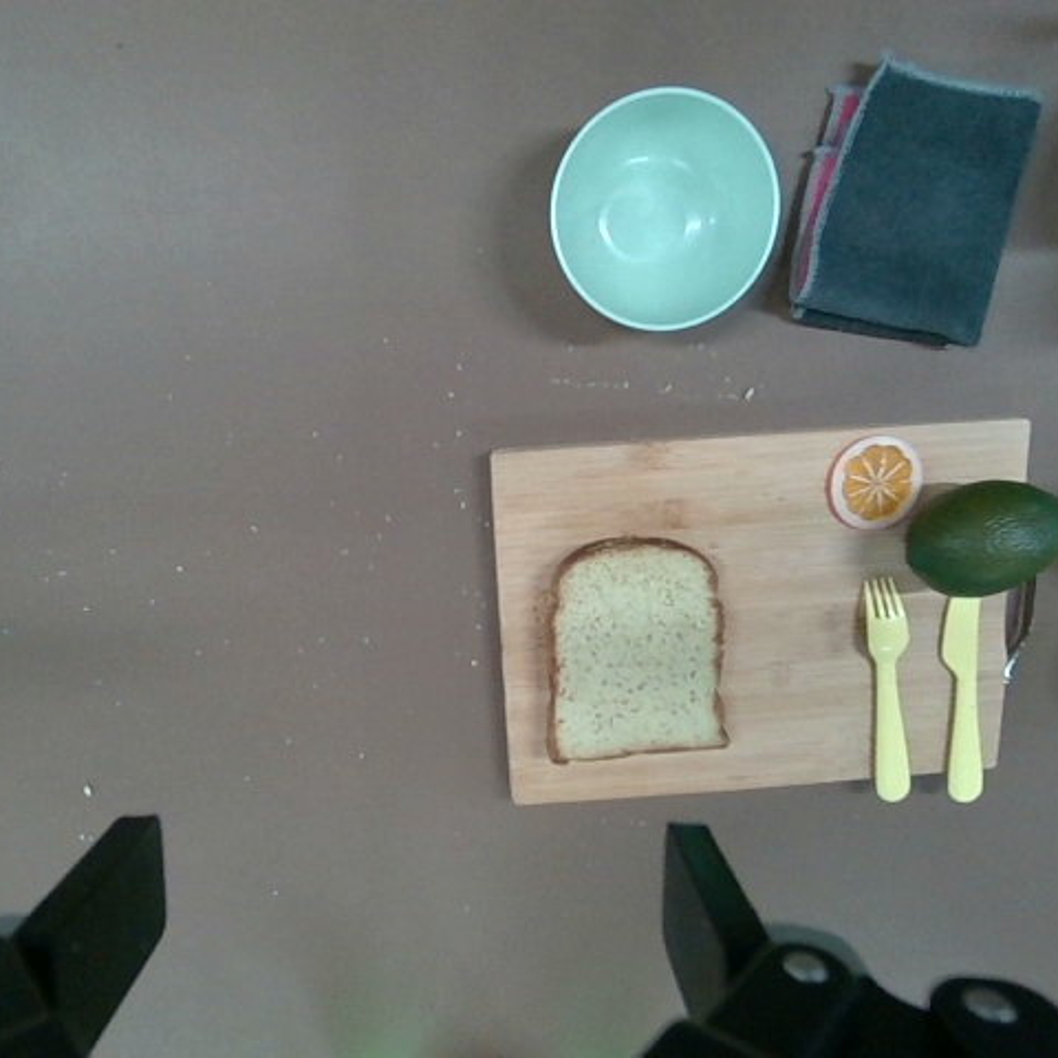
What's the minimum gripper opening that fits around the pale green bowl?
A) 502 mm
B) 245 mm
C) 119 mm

C)

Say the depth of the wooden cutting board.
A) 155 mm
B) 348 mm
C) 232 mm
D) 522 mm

D)

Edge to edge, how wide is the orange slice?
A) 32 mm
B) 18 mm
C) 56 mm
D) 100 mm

C)

